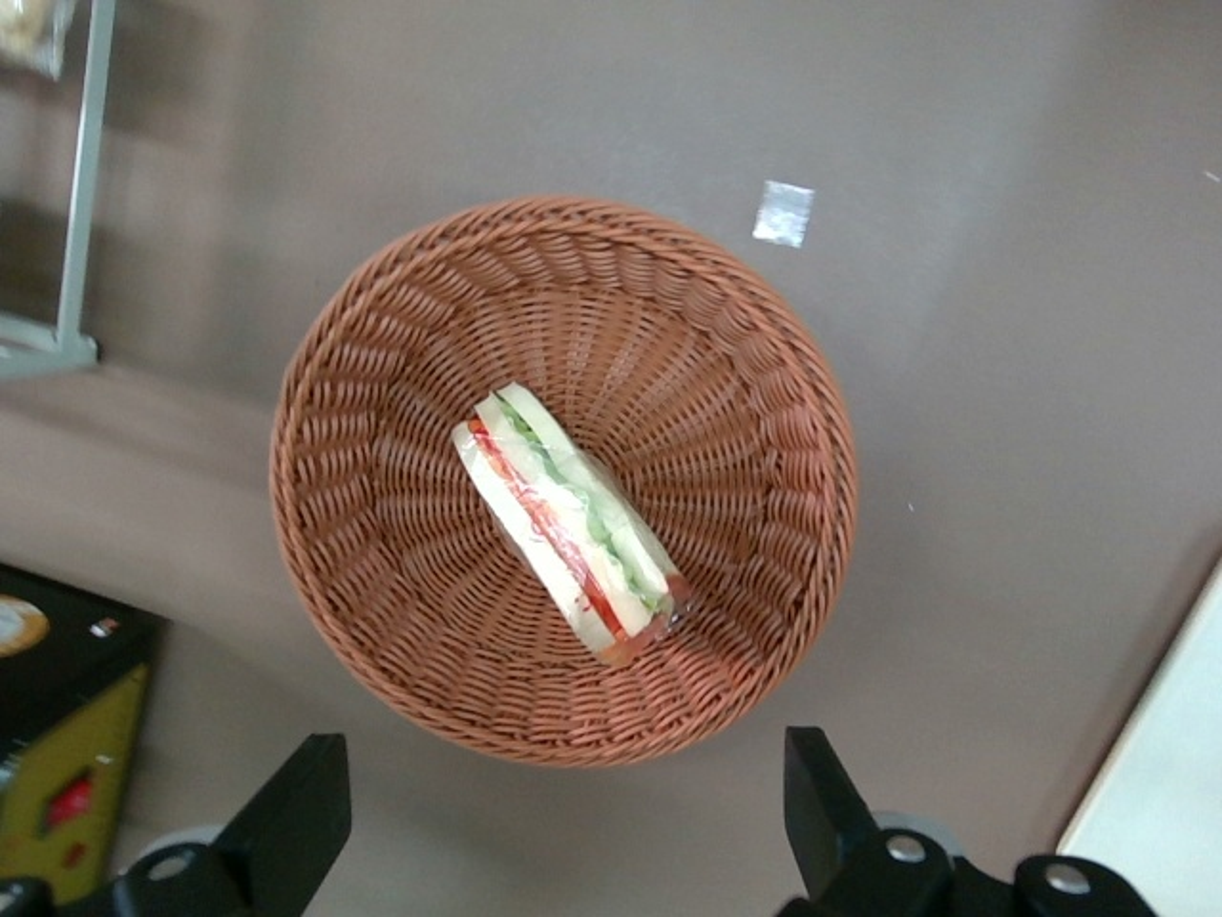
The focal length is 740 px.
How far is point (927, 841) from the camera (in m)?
0.10
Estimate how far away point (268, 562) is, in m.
0.45
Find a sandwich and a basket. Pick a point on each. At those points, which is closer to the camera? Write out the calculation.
Sandwich: pixel (566, 522), depth ≈ 33.5 cm
Basket: pixel (382, 383), depth ≈ 39.9 cm
Compare the depths: 33.5 < 39.9
Answer: sandwich
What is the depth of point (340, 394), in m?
0.38
